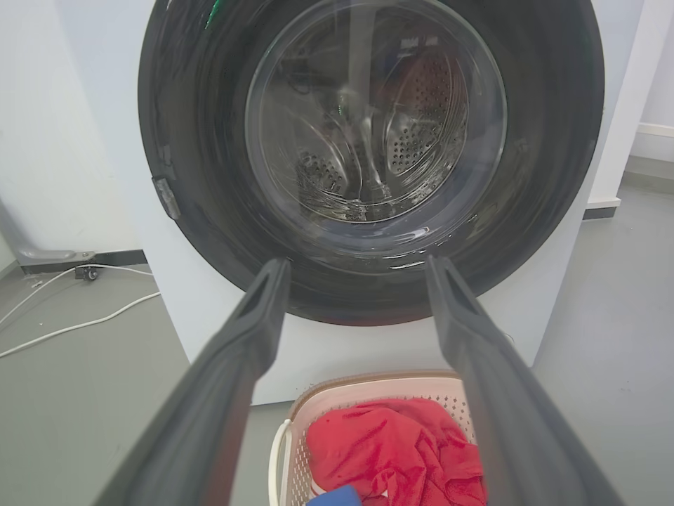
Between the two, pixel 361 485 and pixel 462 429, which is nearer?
pixel 361 485

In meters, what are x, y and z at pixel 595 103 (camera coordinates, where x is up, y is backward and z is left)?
(0.160, -0.332, -0.275)

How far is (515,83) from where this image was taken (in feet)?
1.14

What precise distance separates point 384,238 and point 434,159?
5.17 inches

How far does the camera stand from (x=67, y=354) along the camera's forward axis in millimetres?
855

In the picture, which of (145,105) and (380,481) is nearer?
(145,105)

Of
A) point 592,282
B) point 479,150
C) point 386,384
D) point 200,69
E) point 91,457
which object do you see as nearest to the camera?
point 200,69

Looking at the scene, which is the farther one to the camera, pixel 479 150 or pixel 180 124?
pixel 479 150

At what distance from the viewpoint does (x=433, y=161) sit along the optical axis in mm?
462

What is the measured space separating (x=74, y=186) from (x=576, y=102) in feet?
3.95

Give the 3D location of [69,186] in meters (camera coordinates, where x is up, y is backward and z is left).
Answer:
(0.187, -1.018, 0.749)

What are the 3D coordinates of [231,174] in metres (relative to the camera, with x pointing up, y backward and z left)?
(0.090, -0.409, 0.121)

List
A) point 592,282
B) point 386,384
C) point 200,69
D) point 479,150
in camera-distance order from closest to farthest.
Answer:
point 200,69
point 479,150
point 386,384
point 592,282

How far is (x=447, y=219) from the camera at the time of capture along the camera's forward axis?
1.549 ft

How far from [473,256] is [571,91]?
0.22 m

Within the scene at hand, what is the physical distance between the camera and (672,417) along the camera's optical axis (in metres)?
0.55

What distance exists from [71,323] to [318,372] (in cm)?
74.1

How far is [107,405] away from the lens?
719mm

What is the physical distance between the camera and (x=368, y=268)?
18.40 inches

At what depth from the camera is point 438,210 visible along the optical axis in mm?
484

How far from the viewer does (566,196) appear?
390mm

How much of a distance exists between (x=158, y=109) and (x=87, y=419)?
650 mm

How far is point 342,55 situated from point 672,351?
0.89 meters
